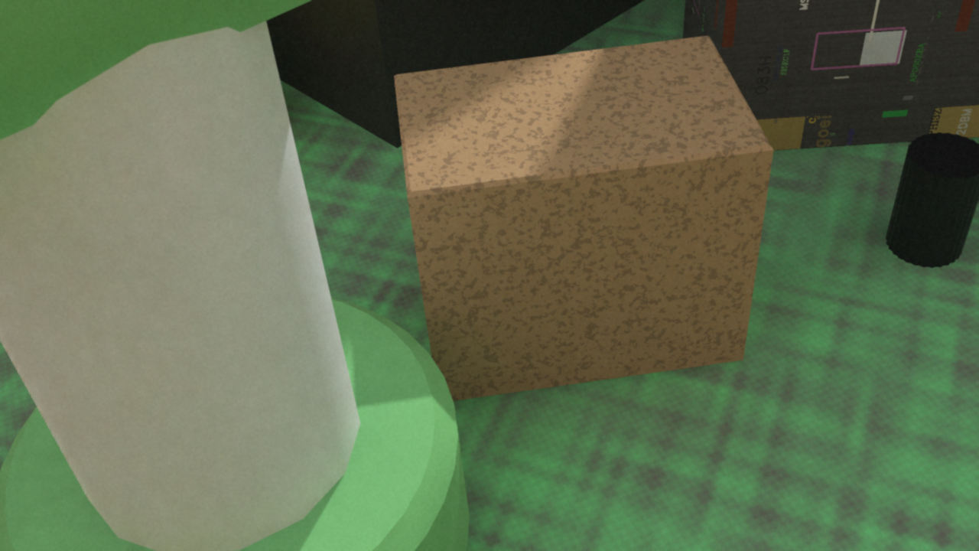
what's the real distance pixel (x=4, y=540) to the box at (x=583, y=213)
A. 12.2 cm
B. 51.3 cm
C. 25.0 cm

A.

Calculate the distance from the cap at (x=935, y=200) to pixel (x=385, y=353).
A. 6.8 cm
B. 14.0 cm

B.

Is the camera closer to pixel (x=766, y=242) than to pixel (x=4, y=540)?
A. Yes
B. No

B.

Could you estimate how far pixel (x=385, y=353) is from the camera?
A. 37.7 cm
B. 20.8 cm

B.

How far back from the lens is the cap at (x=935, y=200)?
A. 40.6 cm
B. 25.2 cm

B.

